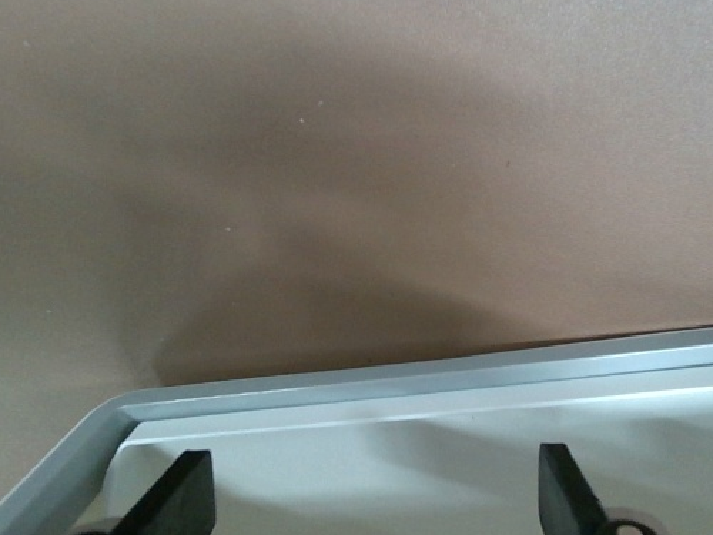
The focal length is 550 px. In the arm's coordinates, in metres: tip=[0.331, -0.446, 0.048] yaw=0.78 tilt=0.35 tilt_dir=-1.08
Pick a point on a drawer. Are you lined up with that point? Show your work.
Drawer: at (454, 380)
Spot straight below the gripper: (397, 375)
Gap right in the picture ≈ 0.021 m
Gap up in the picture ≈ -0.001 m
Picture right, in the arm's axes = (cos(yaw), sin(yaw)) = (cos(0.78), sin(0.78)) = (0.711, 0.703)
Picture up, in the arm's axes = (-sin(yaw), cos(yaw)) = (-0.703, 0.711)
Move = gap right · picture right + gap up · picture up = 0.021 · (0.711, 0.703) + (-0.001) · (-0.703, 0.711) = (0.016, 0.014) m
Target = tip + move = (0.331, -0.446) + (0.016, 0.014) = (0.347, -0.432) m
Distance to move = √(0.016² + 0.014²) = 0.021 m
Lined up (within 0.02 m)? 0.021 ≥ 0.02, so no
